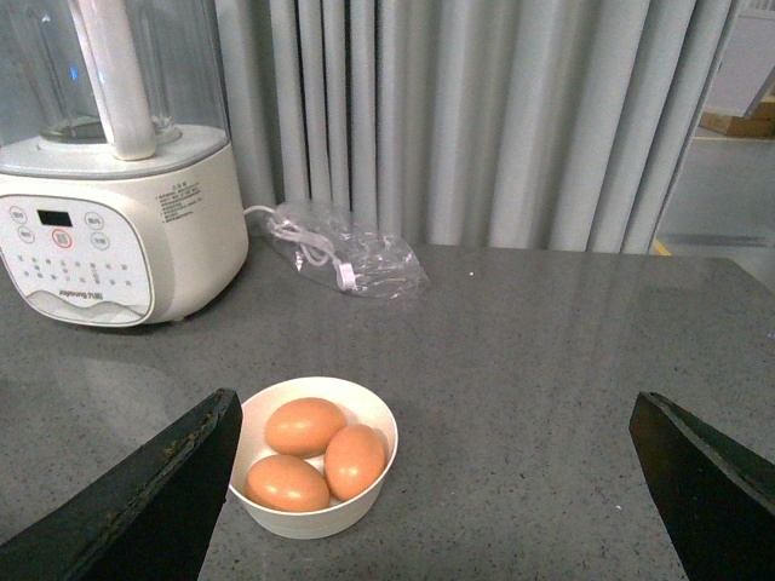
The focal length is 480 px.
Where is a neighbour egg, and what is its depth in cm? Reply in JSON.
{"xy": [281, 483], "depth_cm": 29.7}
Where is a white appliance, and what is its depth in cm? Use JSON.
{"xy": [125, 233], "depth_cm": 42.2}
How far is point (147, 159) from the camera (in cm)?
44.3
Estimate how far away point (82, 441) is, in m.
0.377
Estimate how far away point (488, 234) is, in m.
0.733
